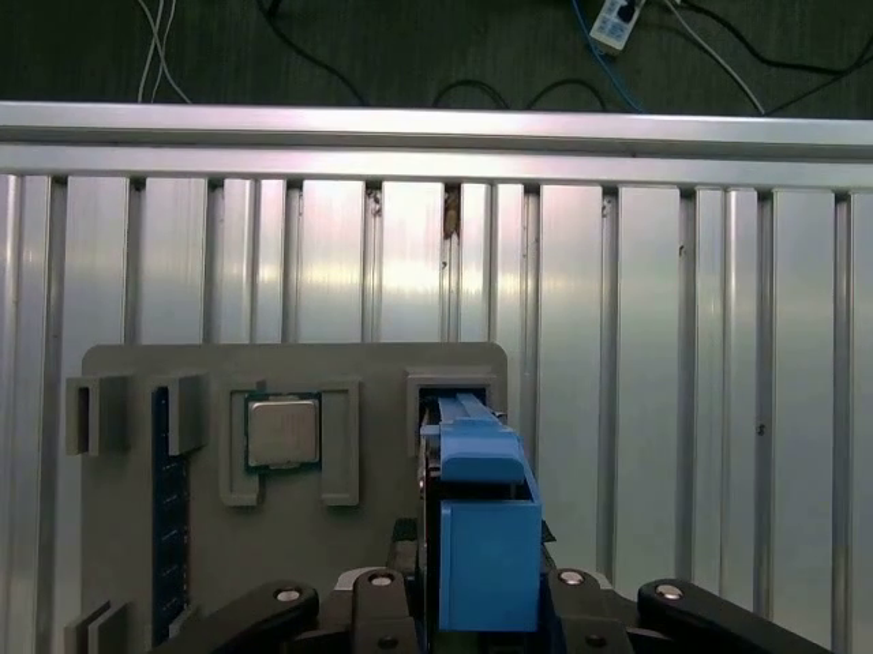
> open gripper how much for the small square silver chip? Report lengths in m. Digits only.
0.032
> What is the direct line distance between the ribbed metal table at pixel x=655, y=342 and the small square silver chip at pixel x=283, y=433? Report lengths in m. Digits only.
0.188
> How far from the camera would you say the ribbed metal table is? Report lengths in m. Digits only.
0.272
